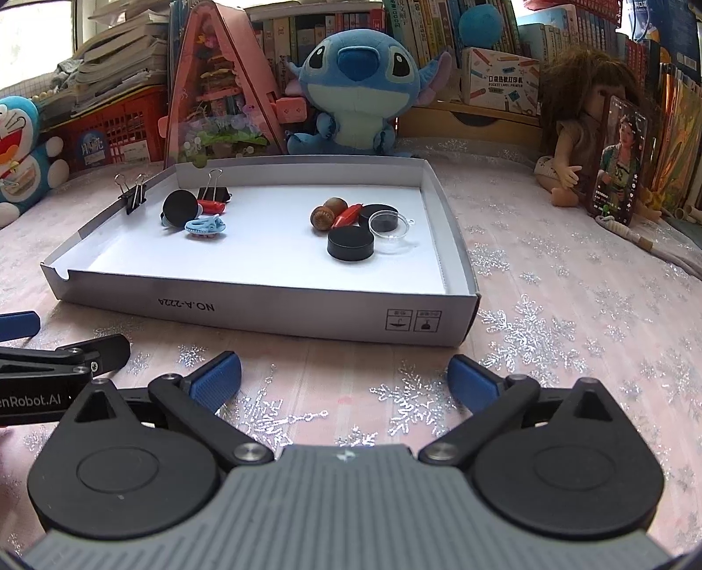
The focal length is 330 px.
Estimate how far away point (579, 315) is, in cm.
18.0
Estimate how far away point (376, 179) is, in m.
0.337
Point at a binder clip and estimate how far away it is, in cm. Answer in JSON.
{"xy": [213, 197], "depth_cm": 29.7}
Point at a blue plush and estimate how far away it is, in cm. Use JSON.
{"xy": [359, 76], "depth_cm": 31.2}
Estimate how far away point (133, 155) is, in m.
0.462
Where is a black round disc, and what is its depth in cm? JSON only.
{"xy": [349, 242], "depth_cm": 22.4}
